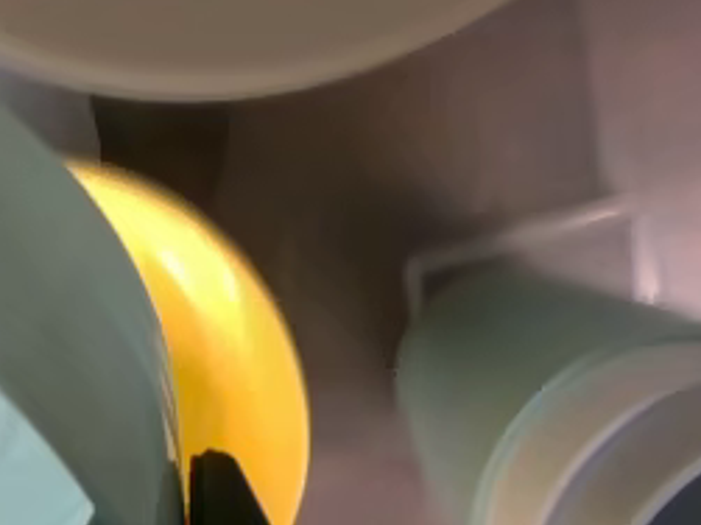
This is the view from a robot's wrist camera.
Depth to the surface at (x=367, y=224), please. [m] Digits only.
0.257
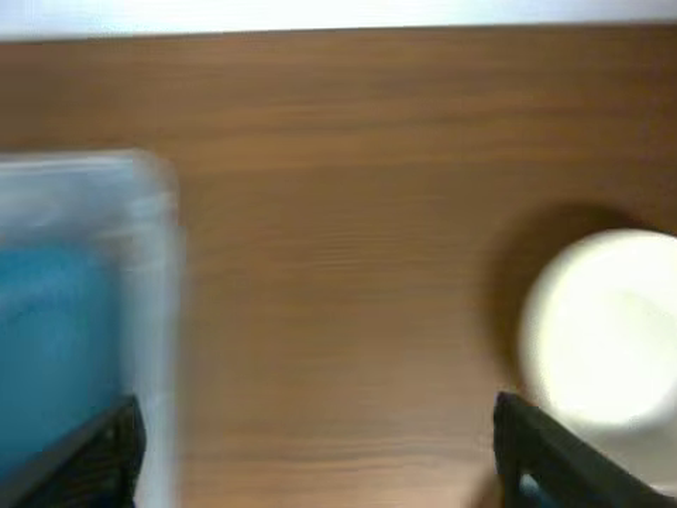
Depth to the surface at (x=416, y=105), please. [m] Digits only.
0.455
